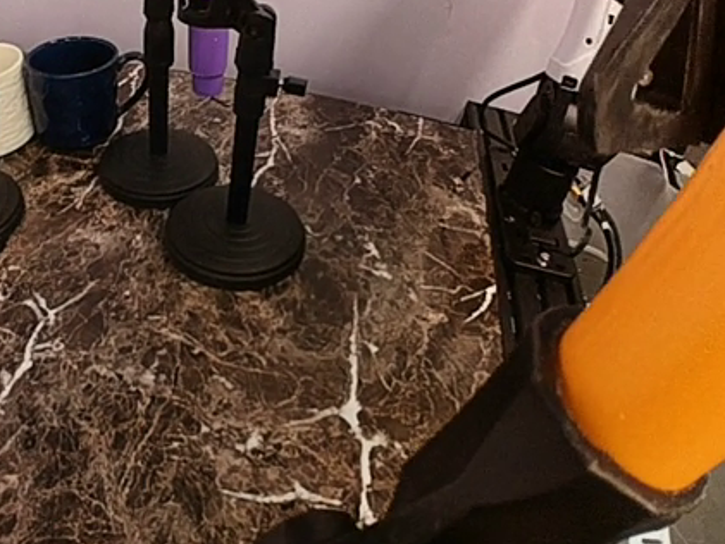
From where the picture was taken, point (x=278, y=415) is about 361 mm away.
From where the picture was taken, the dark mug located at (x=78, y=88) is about 460 mm away.
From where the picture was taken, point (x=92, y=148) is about 514 mm away.
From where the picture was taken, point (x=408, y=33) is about 690 mm away.
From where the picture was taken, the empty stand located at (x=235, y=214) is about 445 mm away.
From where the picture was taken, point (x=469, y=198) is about 582 mm away.
